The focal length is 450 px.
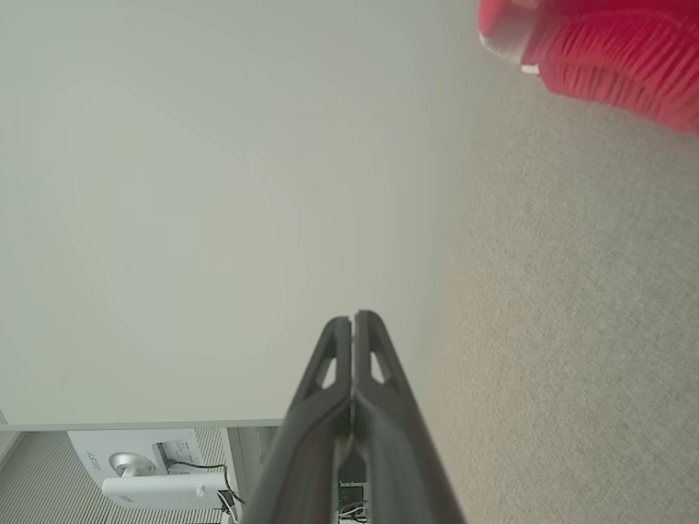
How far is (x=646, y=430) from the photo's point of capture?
0.17 m

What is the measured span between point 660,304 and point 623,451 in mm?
68

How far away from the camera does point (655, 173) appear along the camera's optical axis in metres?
0.16

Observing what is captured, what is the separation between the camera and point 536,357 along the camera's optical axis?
25.6cm

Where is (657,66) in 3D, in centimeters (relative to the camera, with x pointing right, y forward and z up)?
(7.9, 11.3, 5.0)

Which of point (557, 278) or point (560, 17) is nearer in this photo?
point (560, 17)

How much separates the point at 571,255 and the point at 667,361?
69mm

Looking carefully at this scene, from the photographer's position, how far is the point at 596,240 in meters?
0.20

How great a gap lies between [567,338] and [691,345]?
0.07m

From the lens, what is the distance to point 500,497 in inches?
12.56

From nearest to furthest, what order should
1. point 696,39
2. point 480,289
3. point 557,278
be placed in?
point 696,39
point 557,278
point 480,289

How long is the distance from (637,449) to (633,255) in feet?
0.25

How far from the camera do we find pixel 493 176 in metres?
0.31

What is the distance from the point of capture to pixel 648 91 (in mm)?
118

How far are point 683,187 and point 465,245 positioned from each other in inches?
8.95

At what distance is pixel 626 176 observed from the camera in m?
0.18

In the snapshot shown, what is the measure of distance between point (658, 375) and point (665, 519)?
0.178 feet

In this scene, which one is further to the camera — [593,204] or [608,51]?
[593,204]

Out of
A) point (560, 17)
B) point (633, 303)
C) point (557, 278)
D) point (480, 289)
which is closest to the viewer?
point (560, 17)

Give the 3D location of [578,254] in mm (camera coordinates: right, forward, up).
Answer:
(109, 214, 4)

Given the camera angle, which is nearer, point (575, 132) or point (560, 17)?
point (560, 17)

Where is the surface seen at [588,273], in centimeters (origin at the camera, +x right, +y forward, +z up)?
(10.9, 20.6, -0.5)

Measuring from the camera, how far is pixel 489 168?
319 millimetres
